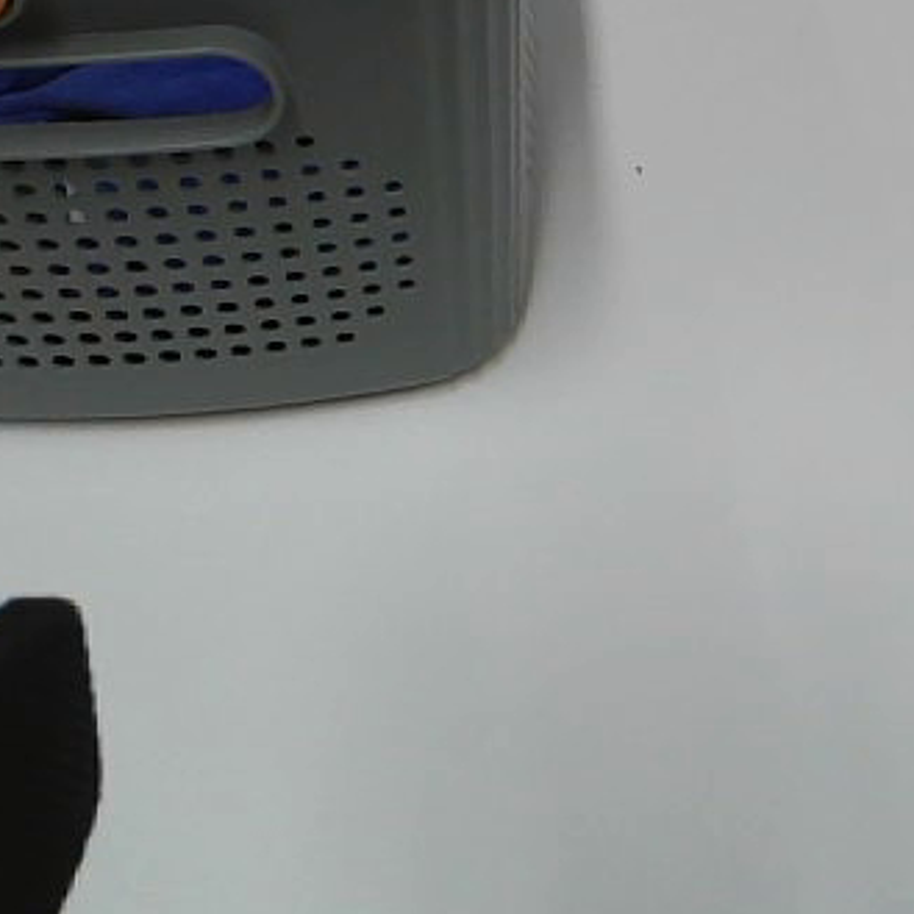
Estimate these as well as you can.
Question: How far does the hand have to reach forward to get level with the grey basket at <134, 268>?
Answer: 268 mm

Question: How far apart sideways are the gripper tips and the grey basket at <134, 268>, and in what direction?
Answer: 126 mm left

